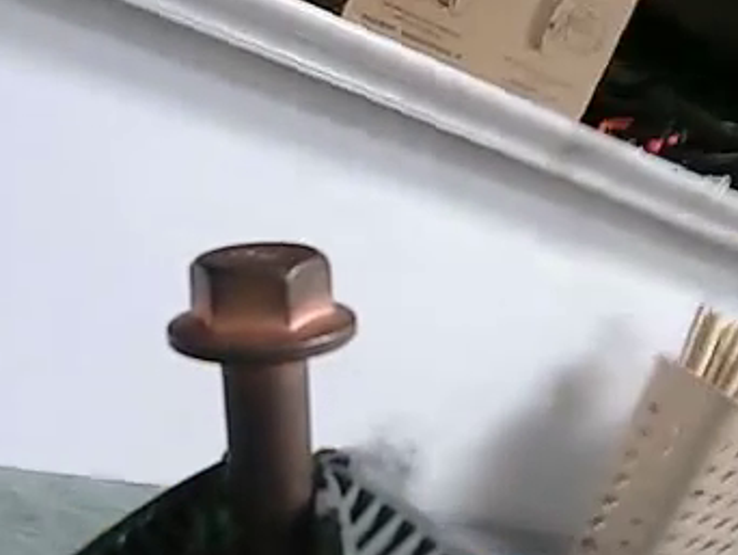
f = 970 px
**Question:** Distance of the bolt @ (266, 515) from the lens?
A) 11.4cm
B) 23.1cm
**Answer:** A

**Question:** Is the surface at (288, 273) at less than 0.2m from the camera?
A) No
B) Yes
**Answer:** B

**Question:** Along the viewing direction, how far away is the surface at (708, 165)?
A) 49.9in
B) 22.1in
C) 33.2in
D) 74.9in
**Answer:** C

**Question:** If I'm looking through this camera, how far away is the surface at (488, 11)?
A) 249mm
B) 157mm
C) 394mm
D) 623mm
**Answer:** D

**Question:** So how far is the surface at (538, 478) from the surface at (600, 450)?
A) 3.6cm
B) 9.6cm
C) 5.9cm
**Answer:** C

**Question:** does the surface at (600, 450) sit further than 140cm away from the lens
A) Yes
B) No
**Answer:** B

